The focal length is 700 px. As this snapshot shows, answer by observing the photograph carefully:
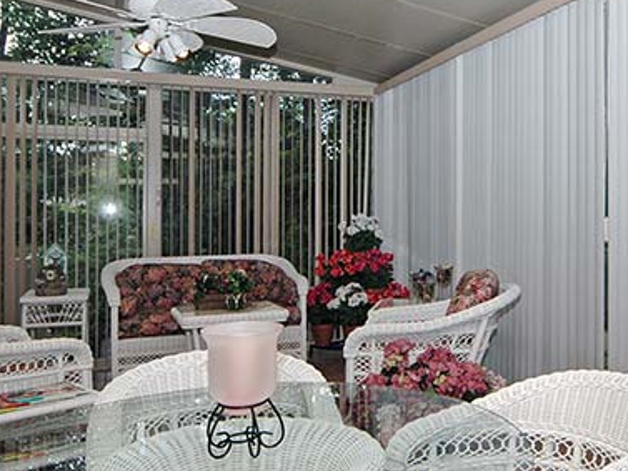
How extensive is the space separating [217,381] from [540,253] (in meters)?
2.73

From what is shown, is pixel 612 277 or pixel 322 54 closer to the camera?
pixel 612 277

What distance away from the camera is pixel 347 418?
206 centimetres

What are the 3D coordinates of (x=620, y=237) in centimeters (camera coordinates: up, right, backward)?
(-1, 148, -318)

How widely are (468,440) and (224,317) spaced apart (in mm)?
3042

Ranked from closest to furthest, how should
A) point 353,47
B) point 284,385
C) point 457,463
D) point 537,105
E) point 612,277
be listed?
point 457,463 < point 284,385 < point 612,277 < point 537,105 < point 353,47

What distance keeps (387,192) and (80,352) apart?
3455 mm

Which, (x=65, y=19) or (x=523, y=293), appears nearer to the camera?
(x=523, y=293)

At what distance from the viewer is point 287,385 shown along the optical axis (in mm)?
2418

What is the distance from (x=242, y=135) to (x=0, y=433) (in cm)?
442

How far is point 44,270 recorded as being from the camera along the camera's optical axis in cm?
595

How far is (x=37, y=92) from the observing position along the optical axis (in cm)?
600

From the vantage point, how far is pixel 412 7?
4.30 m

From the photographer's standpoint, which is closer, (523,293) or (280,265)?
(523,293)

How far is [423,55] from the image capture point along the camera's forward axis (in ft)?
17.8

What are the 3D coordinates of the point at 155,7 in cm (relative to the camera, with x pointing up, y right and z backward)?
(112, -75, -353)

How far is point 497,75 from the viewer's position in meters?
4.34

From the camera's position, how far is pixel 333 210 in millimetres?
6633

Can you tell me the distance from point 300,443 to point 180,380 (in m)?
0.78

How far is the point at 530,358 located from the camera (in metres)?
4.02

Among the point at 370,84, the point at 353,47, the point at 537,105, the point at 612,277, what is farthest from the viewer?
the point at 370,84

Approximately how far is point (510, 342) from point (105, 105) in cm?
391

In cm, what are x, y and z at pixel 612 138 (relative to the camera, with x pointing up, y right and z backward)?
(47, 146, -322)
